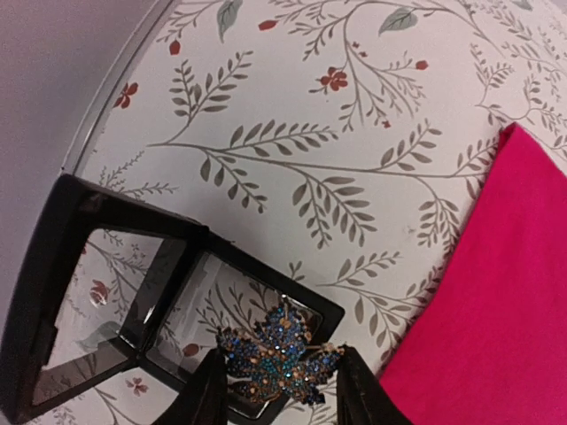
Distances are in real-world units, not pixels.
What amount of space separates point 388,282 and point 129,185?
0.125m

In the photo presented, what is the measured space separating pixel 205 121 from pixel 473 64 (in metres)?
0.153

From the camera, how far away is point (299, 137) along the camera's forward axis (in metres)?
0.132

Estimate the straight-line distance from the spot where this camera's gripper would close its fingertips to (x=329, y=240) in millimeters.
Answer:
54

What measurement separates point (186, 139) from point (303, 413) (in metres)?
0.138

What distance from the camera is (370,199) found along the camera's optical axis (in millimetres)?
128

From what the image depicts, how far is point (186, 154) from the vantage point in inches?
5.16

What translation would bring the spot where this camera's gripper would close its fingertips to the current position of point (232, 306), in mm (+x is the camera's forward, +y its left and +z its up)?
(29, 21, 10)

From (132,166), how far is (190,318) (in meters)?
0.075

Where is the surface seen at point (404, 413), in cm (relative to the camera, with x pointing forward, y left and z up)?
(11.5, -6.0, -9.9)

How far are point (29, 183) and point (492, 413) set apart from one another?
11.94 inches

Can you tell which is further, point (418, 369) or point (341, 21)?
point (341, 21)

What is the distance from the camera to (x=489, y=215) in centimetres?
12.5

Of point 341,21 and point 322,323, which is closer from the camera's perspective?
point 322,323

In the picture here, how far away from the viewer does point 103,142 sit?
13.2 centimetres

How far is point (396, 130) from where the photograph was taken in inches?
5.20

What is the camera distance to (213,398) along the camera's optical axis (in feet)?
0.214

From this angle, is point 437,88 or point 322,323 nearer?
point 322,323

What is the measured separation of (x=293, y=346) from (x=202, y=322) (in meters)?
0.052

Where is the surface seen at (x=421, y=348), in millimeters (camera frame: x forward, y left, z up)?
(118, -64, -64)

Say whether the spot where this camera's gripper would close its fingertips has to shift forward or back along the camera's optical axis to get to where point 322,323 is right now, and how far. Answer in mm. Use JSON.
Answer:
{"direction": "forward", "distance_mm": 21}

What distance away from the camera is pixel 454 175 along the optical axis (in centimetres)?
12.9

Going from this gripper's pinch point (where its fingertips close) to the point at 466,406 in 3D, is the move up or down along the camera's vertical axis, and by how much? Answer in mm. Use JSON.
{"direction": "down", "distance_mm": 52}

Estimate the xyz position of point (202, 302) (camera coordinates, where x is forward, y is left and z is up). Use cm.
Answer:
(12.3, 3.4, -4.0)

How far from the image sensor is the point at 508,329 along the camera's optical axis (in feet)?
0.389
